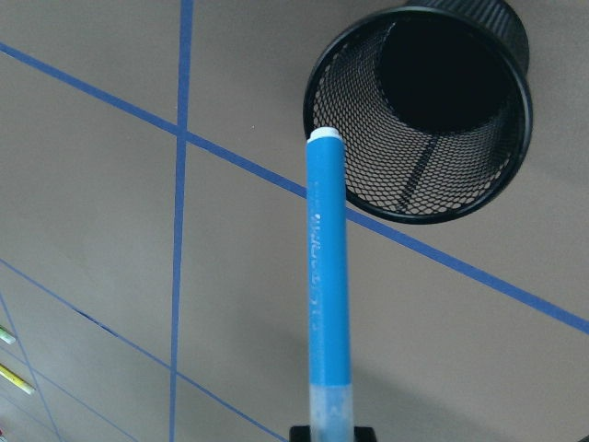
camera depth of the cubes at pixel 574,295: Not found
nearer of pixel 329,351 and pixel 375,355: Pixel 329,351
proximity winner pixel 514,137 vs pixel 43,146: Pixel 514,137
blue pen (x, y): 327,277
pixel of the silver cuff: No silver cuff in view
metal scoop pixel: No metal scoop in this image
